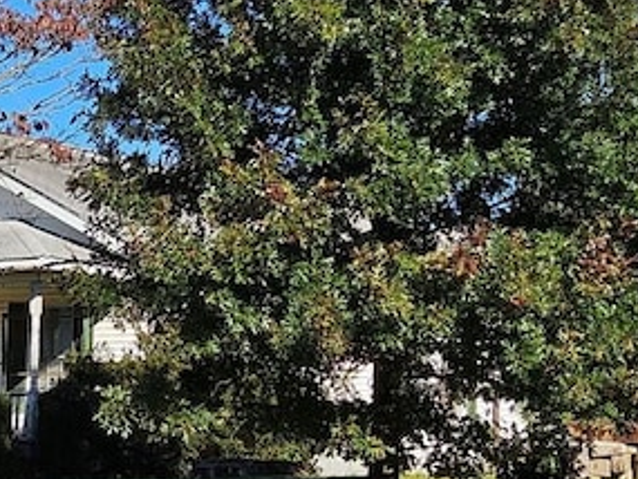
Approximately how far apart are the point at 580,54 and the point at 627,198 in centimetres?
127

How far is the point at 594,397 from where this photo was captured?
1130 cm

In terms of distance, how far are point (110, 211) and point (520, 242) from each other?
3.67 metres

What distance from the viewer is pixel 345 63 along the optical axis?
11.6 m

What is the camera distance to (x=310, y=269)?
10806 mm

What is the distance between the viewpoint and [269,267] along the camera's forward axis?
10828 mm

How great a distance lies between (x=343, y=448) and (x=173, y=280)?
209 centimetres

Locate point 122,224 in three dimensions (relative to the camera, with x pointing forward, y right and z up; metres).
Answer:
(12.16, -1.71, 0.13)

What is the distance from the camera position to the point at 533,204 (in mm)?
11958

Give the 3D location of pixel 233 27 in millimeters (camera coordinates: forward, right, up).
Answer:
(11707, -706, 1744)

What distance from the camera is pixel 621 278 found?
11336mm

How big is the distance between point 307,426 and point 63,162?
3.44 metres

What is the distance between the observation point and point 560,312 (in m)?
11.0

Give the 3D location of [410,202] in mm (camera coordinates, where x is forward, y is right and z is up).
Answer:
(10980, 701, 282)

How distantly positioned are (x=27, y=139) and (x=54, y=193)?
32.6 ft

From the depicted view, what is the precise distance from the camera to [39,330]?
853 inches

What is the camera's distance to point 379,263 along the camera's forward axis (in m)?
10.7

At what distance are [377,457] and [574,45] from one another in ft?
11.8

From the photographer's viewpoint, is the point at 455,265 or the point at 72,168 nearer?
the point at 455,265

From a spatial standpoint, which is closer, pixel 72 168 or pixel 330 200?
pixel 330 200
